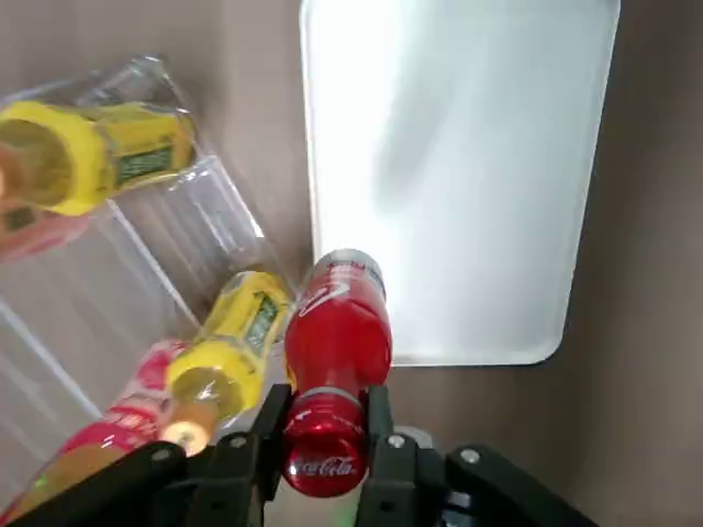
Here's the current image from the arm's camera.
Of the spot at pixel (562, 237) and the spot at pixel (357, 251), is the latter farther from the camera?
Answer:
No
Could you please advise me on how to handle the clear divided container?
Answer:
Please hold it steady and keep it level so the bottles inside don't roll or tip out.
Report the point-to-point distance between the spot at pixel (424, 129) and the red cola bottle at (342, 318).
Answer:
27.4 cm
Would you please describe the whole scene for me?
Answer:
A black gripper at the bottom of the view is holding a red Coca-Cola bottle near the edge of an empty white tray. To the left, a clear divided container holds bottles with yellow and pinkish-red labels. Everything rests on a plain brownish-grey surface.
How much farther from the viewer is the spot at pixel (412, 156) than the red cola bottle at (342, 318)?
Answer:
22.6 cm
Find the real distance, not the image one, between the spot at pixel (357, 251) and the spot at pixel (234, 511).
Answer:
21.7 cm
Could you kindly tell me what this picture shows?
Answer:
It shows a black gripper with a red Coca-Cola bottle between its jaws, beside a white tray and a clear container of colourful bottles.
